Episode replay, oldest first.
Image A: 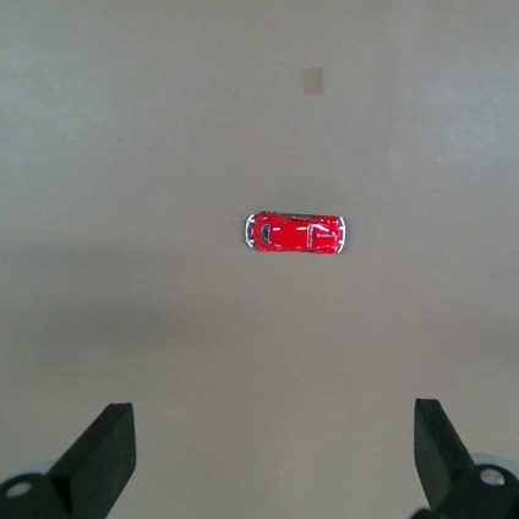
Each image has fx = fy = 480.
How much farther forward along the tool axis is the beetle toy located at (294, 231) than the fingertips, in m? The beetle toy located at (294, 231) is 0.389 meters ahead.
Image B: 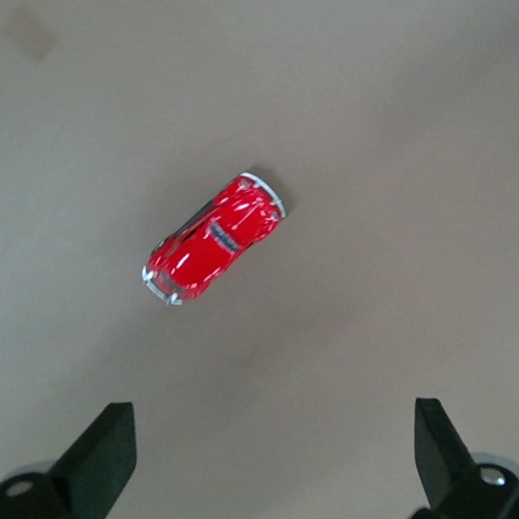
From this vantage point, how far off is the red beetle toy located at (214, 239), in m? The depth is 0.328 meters.
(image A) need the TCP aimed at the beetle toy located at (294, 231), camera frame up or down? Up, toward the beetle toy located at (294, 231).
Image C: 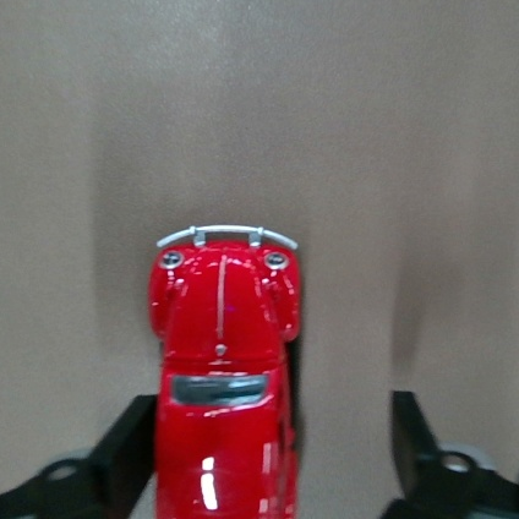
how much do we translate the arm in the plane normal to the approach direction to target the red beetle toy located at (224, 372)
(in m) Needs 0.013 meters left and 0.025 meters up to point at the red beetle toy located at (224, 372).
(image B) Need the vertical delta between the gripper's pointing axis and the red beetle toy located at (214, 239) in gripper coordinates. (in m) Just 0.042 meters up.
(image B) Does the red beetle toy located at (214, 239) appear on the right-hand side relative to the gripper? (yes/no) no
